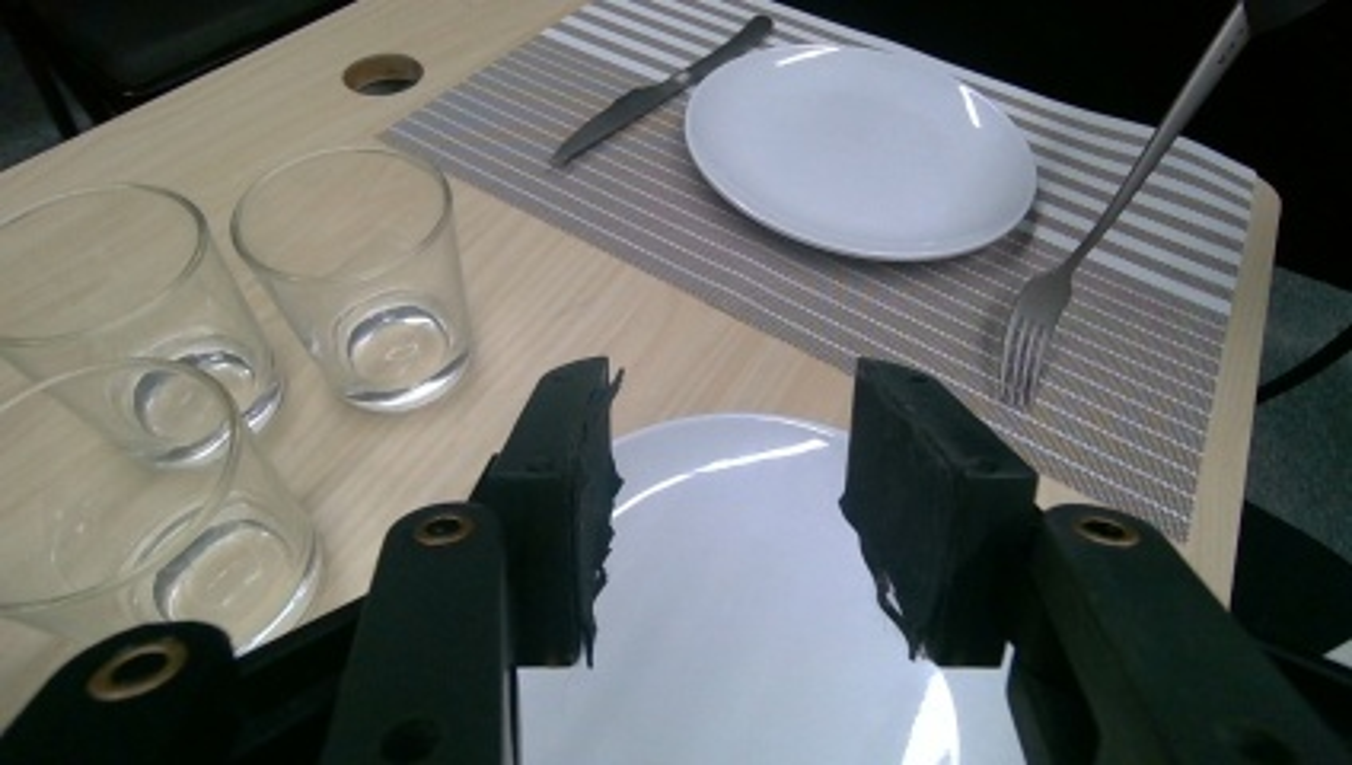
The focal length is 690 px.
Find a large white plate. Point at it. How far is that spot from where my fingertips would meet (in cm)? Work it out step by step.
Where the fingertips would meet: at (737, 421), depth ≈ 11.2 cm
Large white plate: at (852, 148), depth ≈ 41.3 cm
Forward = object depth - fingertip depth = 41.3 - 11.2 = 30.1 cm
Right of the fingertips ≈ 9.8 cm
Down from the fingertips ≈ -14.6 cm
Distance = sqrt(forward^2 + right^2 + down^2) = sqrt(30.1^2 + 9.8^2 + (-14.6)^2) = 34.9 cm
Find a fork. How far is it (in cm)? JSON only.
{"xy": [1044, 294], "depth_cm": 35.7}
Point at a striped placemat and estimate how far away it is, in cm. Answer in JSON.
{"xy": [1111, 435], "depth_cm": 30.9}
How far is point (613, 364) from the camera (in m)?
0.315
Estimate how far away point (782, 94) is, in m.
0.436
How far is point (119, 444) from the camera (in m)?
0.215
